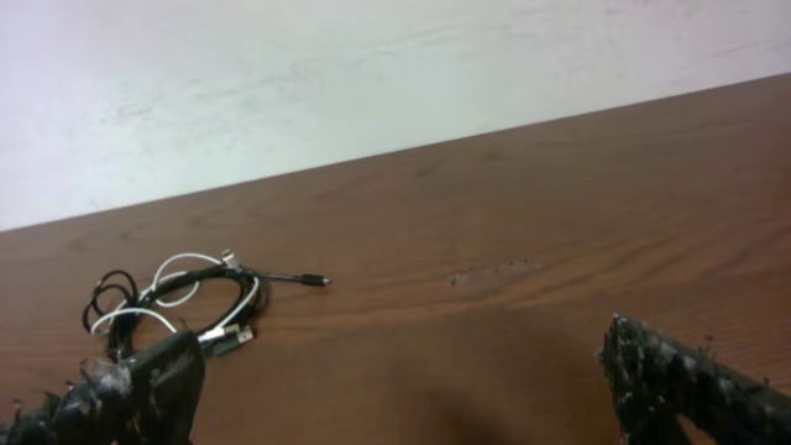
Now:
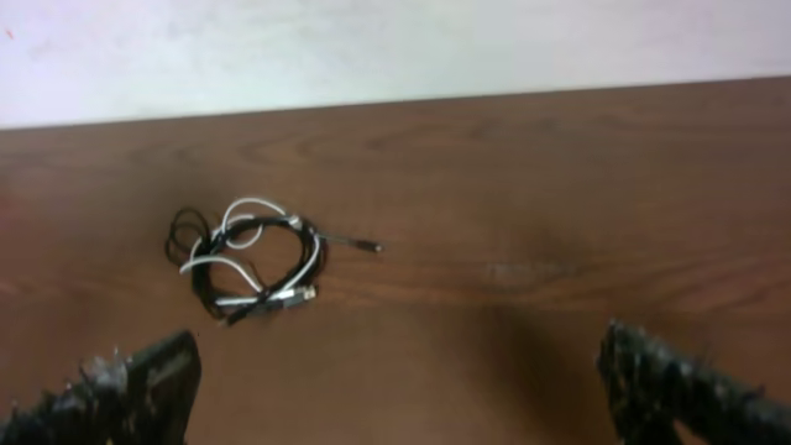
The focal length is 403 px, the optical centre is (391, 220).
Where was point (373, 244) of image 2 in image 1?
[319, 276]
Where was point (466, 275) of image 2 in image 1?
[425, 289]
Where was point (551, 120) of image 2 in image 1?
[496, 152]
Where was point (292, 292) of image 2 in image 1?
[222, 332]
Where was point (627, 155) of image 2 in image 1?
[573, 165]
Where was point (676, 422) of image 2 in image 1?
on the gripper
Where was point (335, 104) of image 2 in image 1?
[286, 173]
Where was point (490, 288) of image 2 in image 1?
[452, 297]
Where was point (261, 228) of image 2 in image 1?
[198, 283]
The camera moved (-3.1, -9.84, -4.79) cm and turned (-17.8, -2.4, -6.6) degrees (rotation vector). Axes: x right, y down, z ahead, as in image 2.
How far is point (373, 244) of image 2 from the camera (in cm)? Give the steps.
In image 1: (319, 276)
Lens distortion: small
Corrected for the turn = (319, 276) rotated by (17.8, 2.4, 6.6) degrees = (337, 142)
Disparity in y = 142 - 244 = -102 px
Pixels from centre = 142 - 220 = -78 px
Depth = (focal length × move down - pixels from centre × move ahead) / disparity = (403 × (-9.84) - (-78) × (-4.79)) / (-102) = (-3965.52 - 373.62) / (-102) = -4339.14 / (-102) = 42.5 cm
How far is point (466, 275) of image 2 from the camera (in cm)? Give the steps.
In image 1: (425, 289)
Lens distortion: small
Corrected for the turn = (425, 289) rotated by (17.8, 2.4, 6.6) degrees = (441, 167)
Disparity in y = 167 - 275 = -108 px
Pixels from centre = 167 - 220 = -53 px
Depth = (focal length × move down - pixels from centre × move ahead) / disparity = (403 × (-9.84) - (-53) × (-4.79)) / (-108) = (-3965.52 - 253.87) / (-108) = -4219.39 / (-108) = 39.1 cm
